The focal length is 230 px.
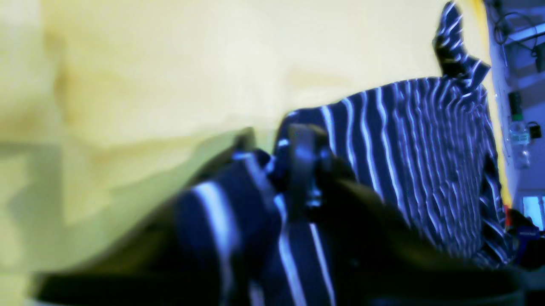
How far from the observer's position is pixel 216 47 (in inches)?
4.51

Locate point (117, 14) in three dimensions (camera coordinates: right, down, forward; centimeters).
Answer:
(-6.3, -5.5, 9.0)

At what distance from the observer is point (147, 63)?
9.6cm

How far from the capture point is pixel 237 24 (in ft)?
0.403

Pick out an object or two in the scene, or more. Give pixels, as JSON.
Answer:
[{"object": "shirt", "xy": [417, 140]}]

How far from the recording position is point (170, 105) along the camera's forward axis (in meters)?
0.100

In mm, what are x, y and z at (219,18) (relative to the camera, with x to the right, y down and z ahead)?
(-29, -69, 117)

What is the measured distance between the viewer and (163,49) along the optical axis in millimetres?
100

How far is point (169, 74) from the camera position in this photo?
10.1cm

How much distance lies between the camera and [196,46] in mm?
109

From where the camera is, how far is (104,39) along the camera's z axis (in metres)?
0.087

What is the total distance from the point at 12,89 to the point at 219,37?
0.265 ft
